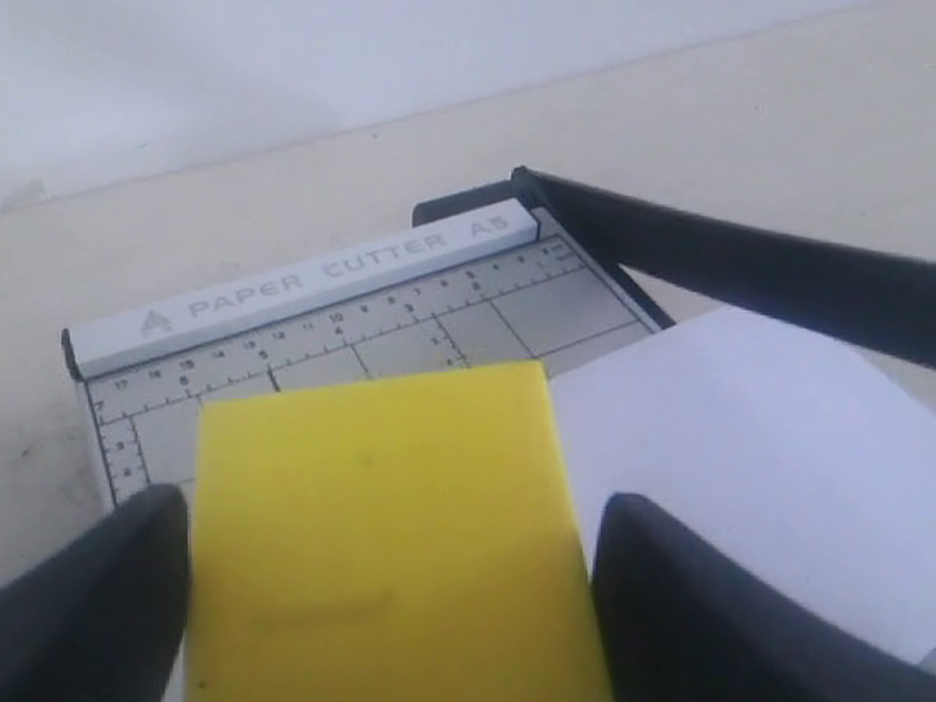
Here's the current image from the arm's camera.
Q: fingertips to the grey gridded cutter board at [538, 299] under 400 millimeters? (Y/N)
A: Y.
